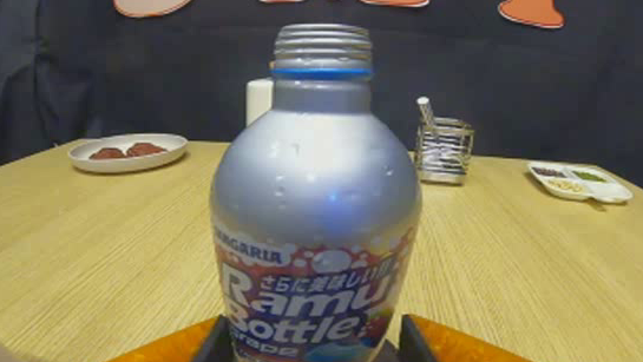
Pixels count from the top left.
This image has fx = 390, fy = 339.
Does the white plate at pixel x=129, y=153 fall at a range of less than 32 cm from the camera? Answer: no
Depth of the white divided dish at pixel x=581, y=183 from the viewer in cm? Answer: 46.3
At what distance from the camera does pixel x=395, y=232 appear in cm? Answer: 10.2
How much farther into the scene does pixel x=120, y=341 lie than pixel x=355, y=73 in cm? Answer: 8.9
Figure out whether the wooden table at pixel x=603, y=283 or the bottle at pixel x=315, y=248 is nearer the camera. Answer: bottle
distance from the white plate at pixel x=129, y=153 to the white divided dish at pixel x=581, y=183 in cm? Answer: 68.7
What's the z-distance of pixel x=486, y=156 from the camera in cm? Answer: 73.1
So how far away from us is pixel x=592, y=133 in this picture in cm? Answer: 67.1
